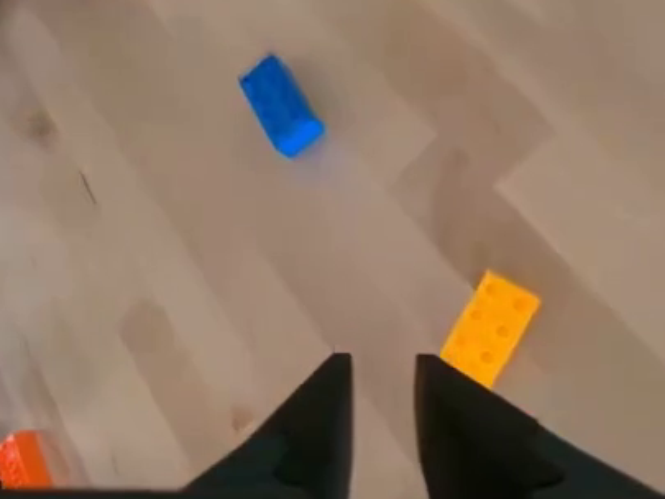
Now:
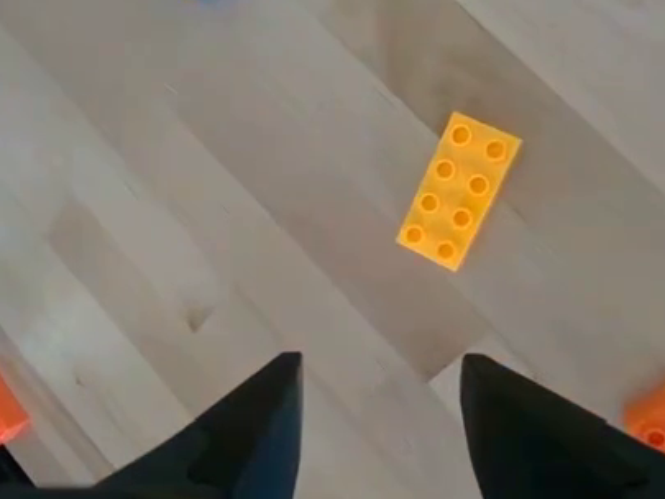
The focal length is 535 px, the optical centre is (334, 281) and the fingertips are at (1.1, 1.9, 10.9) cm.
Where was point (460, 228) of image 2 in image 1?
[485, 366]
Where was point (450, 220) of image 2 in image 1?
[478, 357]
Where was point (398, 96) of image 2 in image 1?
[444, 254]
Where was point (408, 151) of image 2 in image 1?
[446, 298]
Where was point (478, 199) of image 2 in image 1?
[502, 343]
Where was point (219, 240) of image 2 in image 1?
[273, 352]
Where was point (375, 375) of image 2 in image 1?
[395, 487]
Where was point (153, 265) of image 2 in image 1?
[210, 367]
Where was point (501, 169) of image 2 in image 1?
[523, 321]
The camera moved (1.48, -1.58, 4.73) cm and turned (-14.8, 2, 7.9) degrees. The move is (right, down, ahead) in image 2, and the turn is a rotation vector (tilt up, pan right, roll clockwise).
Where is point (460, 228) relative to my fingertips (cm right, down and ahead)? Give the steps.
Match in image 1: (485, 366)
Lens distortion: small
Corrected for the turn = (485, 366) rotated by (14.8, -2, -7.9) degrees = (465, 207)
Parallax in y = 207 - 228 = -21 px
Pixels from centre = 207 - 281 = -74 px
Depth = (focal length * move down - pixels from centre * move ahead) / parallax = (535 * (-1.58) - (-74) * 4.73) / (-21) = (-845.3 - (-350.02)) / (-21) = -495.28 / (-21) = 23.6 cm
Right of the camera = (x - centre x) * depth / focal length = (460 - 334) * 23.6 / 535 = 5.6 cm
Down from the camera = (y - centre y) * depth / focal length = (228 - 281) * 23.6 / 535 = -2.3 cm
From the fingertips = (right, down, depth) - fingertips = (5.6, -2.3, 23.6) - (1.1, 1.9, 10.9) = (4.5, -4.2, 12.7) cm
Between the fingers? no
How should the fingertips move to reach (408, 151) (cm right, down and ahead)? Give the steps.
Match in image 1: (446, 298)
Lens distortion: small, but the point shifts too little to triangulate reliably
Depth ≈ 26.4 cm
Right of the camera = (x - centre x) * depth / focal length = (408 - 334) * 26.4 / 535 = 3.7 cm
Down from the camera = (y - centre y) * depth / focal length = (151 - 281) * 26.4 / 535 = -6.4 cm
From the fingertips = (right, down, depth) - fingertips = (3.7, -6.4, 26.4) - (1.1, 1.9, 10.9) = (2.6, -8.3, 15.5) cm
Between the fingers? no
